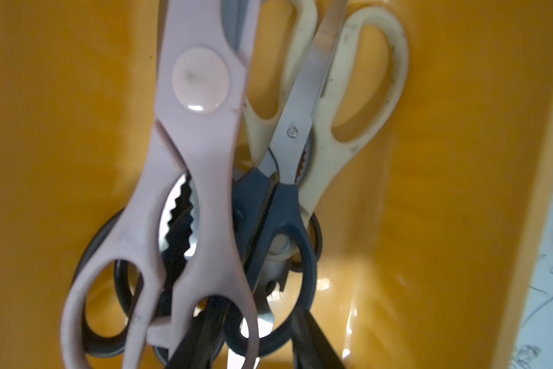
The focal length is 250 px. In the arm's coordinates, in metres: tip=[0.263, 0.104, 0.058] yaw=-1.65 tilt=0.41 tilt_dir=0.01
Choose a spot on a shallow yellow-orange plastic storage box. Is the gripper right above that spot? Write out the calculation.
Shallow yellow-orange plastic storage box: pixel (431, 212)
Where the gripper would land: (254, 323)
Error right in the picture ~ 0.072 m
Error up in the picture ~ 0.040 m
Picture right, in the arm's axes = (cos(yaw), sin(yaw)) = (cos(-1.65), sin(-1.65)) = (-0.079, -0.997)
Picture up, in the arm's axes = (-sin(yaw), cos(yaw)) = (0.997, -0.079)
Move = error right * picture right + error up * picture up = 0.072 * (-0.079, -0.997) + 0.040 * (0.997, -0.079) = (0.034, -0.075) m
Target = tip + move = (0.263, 0.104) + (0.034, -0.075) = (0.297, 0.029) m
Distance to move = sqrt(0.034**2 + (-0.075)**2) = 0.082 m
Lined up (within 0.02 m)? 0.082 >= 0.02, so no
